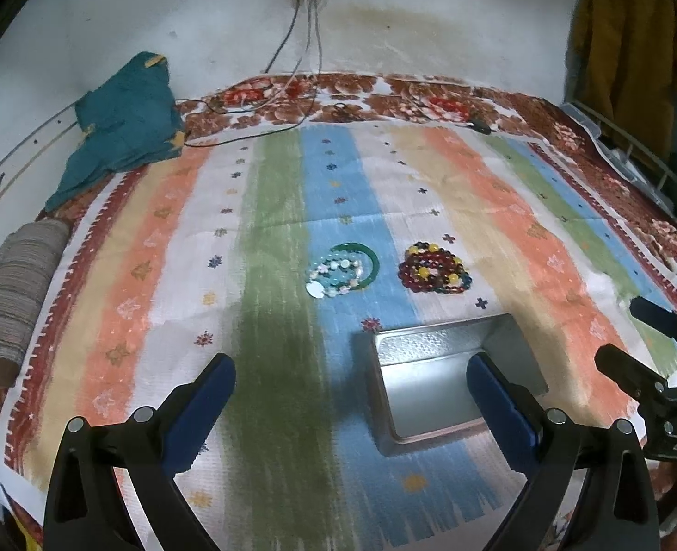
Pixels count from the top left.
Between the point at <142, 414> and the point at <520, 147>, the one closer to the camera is the point at <142, 414>.
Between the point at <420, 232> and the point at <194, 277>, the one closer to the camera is the point at <194, 277>.
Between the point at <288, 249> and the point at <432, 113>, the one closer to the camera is the point at <288, 249>.
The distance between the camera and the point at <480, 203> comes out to 44.9cm.
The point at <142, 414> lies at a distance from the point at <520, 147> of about 95.6cm.
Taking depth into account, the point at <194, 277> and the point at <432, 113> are 80.5cm apart.
